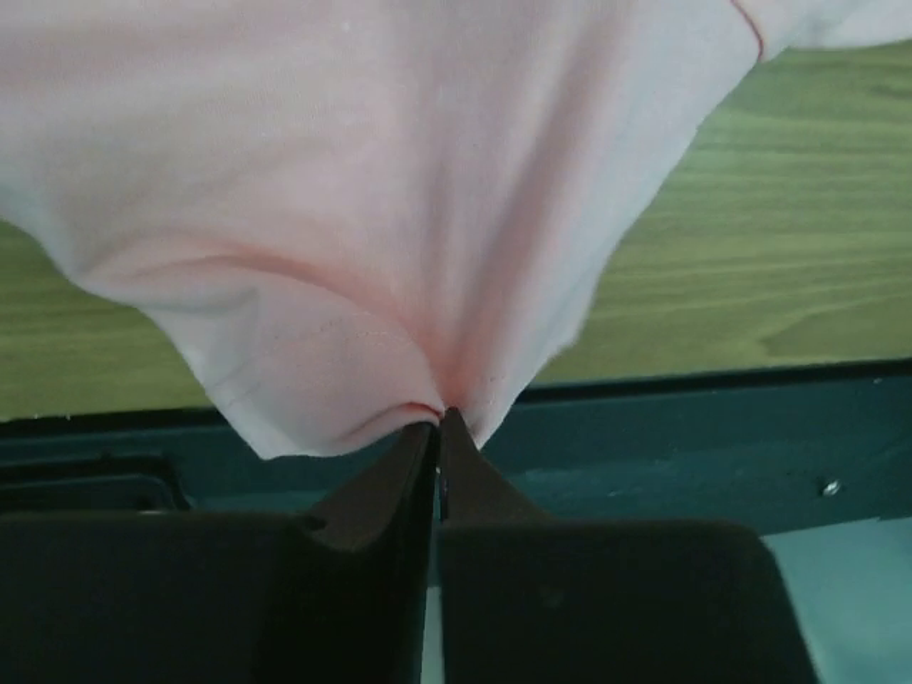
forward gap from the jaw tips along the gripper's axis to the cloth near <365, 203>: 4.4 cm.
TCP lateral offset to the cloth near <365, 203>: Left 1.9 cm.
